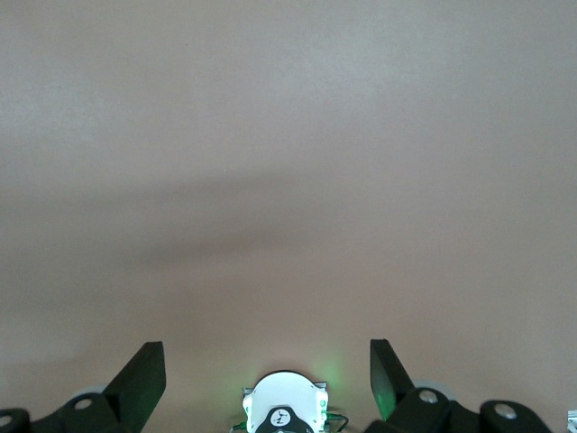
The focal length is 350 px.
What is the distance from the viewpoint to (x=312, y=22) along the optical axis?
0.567 m

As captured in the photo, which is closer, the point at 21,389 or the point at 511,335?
the point at 511,335

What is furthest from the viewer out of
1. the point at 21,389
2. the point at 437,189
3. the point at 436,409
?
the point at 21,389

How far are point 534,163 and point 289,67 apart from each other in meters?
0.472

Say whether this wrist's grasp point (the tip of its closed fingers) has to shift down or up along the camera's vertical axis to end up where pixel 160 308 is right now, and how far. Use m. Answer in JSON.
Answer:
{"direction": "down", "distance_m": 0.130}

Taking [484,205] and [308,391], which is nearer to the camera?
[484,205]

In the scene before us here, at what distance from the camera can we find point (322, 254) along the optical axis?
0.685 m

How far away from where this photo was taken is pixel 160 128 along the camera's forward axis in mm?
619

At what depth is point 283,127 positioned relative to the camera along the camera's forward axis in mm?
616

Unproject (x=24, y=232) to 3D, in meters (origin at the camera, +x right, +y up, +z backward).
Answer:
(-0.522, -0.028, -0.677)

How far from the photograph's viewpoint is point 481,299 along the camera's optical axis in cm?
70.9

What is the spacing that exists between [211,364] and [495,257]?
63.2 centimetres

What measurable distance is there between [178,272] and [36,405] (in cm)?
50.1

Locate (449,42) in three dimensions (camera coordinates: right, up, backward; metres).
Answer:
(0.263, 0.290, -0.573)

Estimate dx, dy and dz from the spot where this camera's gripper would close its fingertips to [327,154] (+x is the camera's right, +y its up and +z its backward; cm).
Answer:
(7.7, 17.3, -46.5)

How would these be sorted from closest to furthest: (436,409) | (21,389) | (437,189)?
(436,409), (437,189), (21,389)

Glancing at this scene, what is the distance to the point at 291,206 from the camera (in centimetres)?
65.7

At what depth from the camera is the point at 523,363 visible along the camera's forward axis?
75.3cm

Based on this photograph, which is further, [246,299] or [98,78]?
[246,299]

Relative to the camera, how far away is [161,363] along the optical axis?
0.488ft

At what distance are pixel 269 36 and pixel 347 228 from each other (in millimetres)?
364

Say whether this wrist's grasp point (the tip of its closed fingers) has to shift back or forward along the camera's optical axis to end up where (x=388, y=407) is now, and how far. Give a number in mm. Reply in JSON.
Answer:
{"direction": "back", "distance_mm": 43}

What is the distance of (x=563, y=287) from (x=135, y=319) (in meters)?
0.881

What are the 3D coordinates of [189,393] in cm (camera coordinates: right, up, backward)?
(-23.0, -40.0, -78.8)

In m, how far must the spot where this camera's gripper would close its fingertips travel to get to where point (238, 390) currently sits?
0.709

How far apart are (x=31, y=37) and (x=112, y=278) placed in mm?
448

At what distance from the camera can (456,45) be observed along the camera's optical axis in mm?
574
